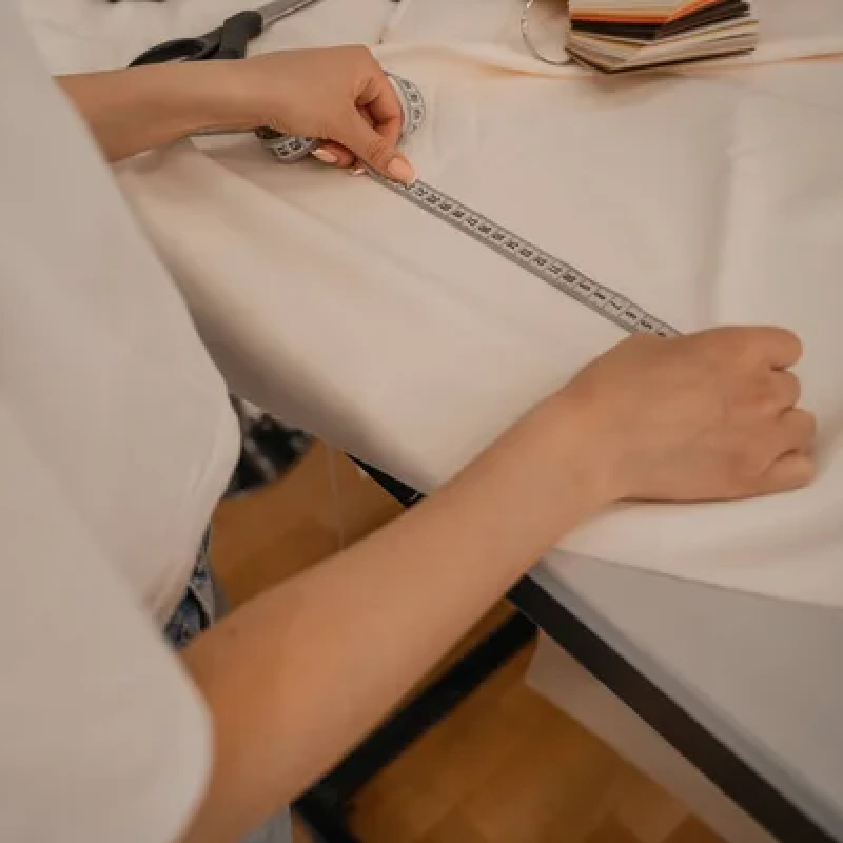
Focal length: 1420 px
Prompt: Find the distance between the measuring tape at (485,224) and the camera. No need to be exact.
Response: Close to 27 inches.

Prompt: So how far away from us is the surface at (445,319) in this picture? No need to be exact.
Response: About 25 inches.

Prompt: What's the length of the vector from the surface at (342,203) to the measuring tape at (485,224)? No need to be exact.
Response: Just about 3 inches.

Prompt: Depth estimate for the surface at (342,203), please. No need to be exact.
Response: The depth is 28 inches.

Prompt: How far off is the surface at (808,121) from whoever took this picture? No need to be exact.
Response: The camera is 28 inches from the surface at (808,121).

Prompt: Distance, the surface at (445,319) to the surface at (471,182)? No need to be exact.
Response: Best guess: 4 inches.

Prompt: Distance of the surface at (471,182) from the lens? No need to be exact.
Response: Around 28 inches.

